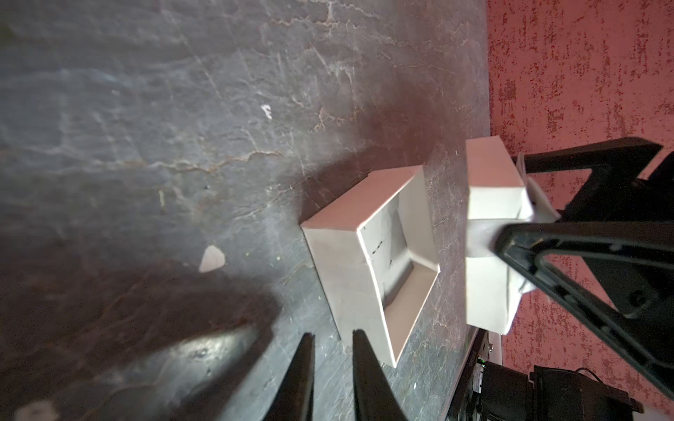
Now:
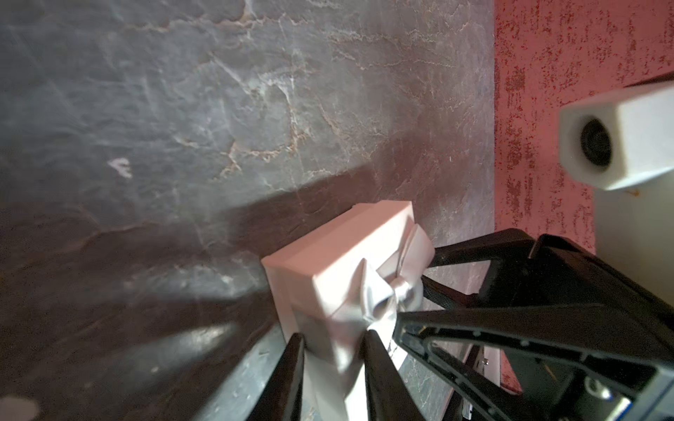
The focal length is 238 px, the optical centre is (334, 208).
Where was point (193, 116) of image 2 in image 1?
[301, 84]
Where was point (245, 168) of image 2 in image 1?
[327, 127]
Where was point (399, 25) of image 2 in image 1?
[418, 36]
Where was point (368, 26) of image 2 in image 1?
[398, 34]
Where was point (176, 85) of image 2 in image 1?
[293, 62]
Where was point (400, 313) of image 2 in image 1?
moved
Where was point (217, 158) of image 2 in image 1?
[313, 116]
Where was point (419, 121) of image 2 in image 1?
[433, 116]
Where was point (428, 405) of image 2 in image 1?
[444, 372]
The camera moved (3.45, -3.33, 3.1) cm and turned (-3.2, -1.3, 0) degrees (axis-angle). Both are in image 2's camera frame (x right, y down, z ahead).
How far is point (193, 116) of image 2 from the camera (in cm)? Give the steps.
Same point in image 1: (301, 84)
Lens distortion: small, but non-square pixels can throw off triangulation
Depth ≈ 8.1 cm
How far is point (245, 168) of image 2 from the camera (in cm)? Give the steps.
Same point in image 1: (327, 127)
Lens distortion: small
Corrected for the turn = (327, 127) rotated by (3.2, 1.3, 0) degrees = (332, 112)
Disparity in x = 332 - 245 = 87 px
Pixels from centre = 332 - 334 = -2 px
Depth = (focal length * move right - pixels from centre * move ahead) / disparity = (238 * 3.45 - (-2) * 3.1) / 87 = (821.1 - (-6.2)) / 87 = 827.3 / 87 = 9.5 cm
